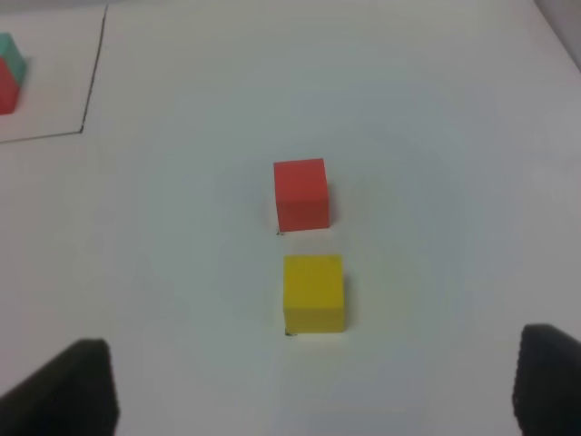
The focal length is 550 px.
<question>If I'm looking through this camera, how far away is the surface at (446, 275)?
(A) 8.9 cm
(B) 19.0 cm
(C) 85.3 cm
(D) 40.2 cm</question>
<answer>D</answer>
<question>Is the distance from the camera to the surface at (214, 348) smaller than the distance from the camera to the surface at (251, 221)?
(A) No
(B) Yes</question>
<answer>B</answer>
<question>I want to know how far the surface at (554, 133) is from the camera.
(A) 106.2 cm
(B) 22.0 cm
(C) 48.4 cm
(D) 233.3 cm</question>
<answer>C</answer>
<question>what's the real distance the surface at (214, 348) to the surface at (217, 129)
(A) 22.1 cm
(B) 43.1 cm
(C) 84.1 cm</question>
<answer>A</answer>
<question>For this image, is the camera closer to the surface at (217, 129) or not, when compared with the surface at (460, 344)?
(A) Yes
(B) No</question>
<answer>B</answer>
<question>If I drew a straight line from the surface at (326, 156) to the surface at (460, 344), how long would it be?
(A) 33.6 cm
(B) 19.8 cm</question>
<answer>B</answer>
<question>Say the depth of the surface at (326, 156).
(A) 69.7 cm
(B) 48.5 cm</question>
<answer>B</answer>
